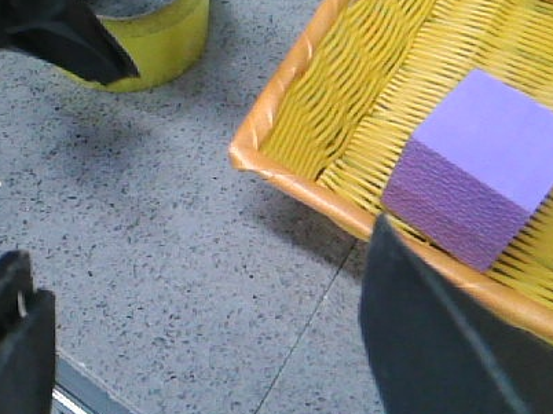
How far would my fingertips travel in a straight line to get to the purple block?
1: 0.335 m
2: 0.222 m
2
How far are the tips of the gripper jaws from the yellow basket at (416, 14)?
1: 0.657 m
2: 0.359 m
2
